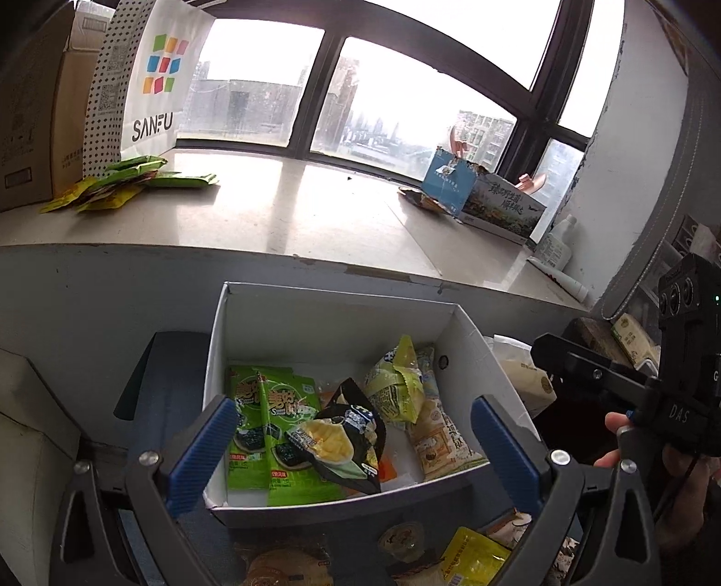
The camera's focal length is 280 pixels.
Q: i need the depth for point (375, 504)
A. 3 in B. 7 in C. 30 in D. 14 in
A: B
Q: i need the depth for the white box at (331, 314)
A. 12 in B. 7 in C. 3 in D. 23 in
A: A
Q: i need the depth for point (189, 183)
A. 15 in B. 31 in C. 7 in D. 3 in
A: A
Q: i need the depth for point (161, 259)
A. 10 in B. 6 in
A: A
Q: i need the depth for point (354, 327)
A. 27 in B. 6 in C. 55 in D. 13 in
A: D
